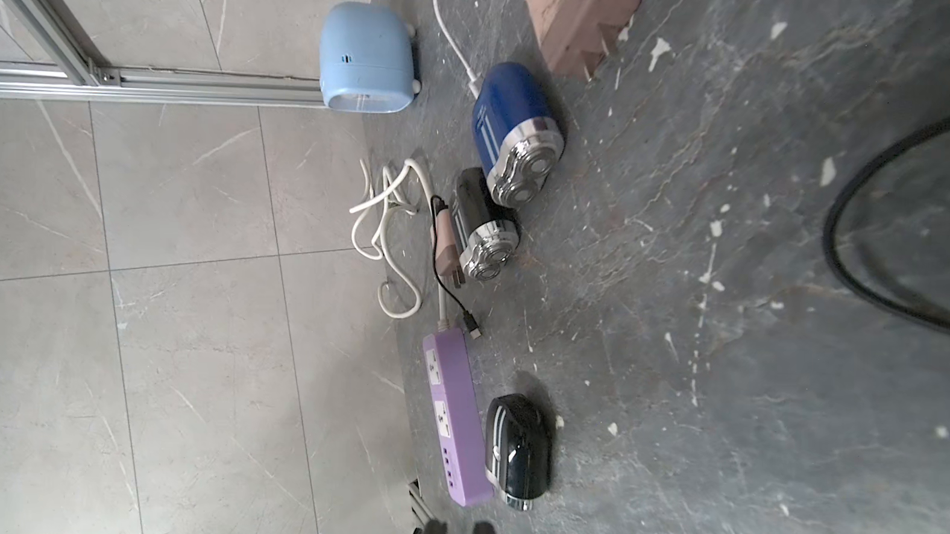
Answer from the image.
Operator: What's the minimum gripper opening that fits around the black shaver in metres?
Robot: 0.050 metres
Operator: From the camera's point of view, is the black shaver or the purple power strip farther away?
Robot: the purple power strip
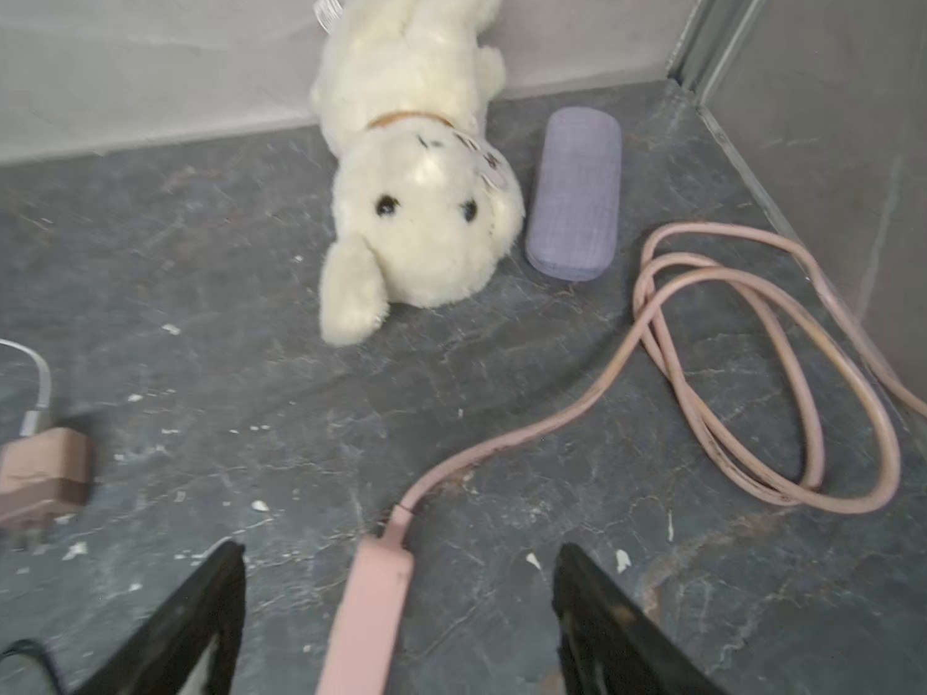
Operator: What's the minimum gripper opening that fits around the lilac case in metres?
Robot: 0.063 metres
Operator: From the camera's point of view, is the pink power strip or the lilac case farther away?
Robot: the lilac case
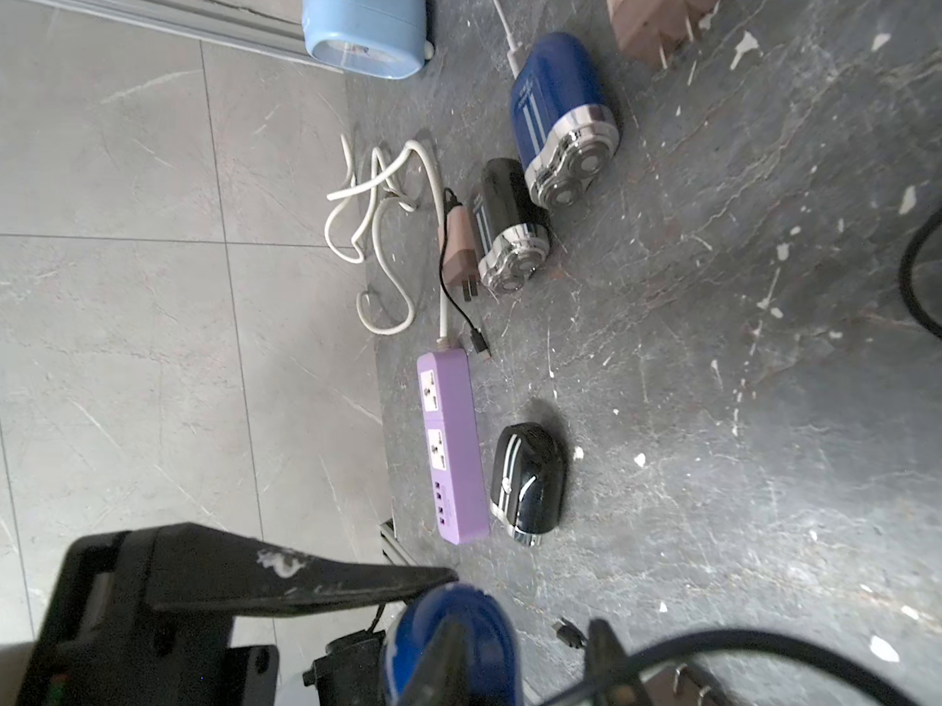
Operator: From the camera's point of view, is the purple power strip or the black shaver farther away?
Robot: the purple power strip
